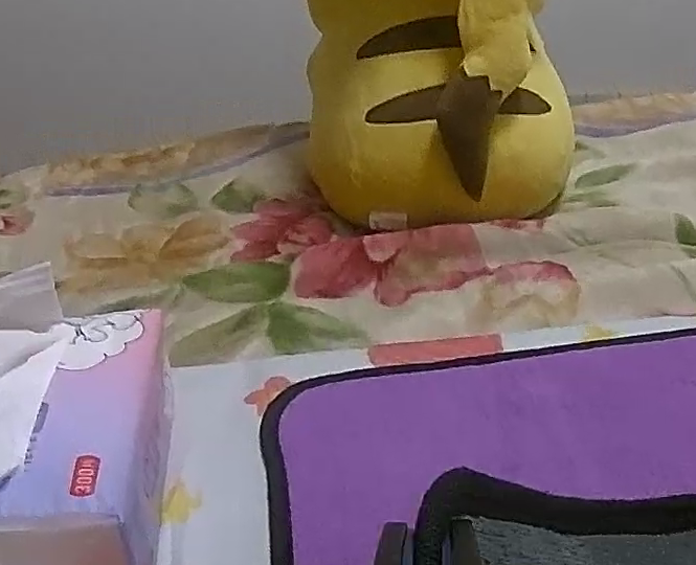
Let me know whether the tissue box located at 48,461 is farther from the camera than 20 cm. Yes or no?
yes
distance from camera to the spot at 571,449 (centimetres)? Just the number.
34.3
Of the floral bedspread located at 689,221 and the purple towel located at 561,416, is the latter farther from the camera? Yes or no?
no
Depth difference? the spot at 232,74 vs. the spot at 254,227. Give it in centimetres. Just the number.
89.2
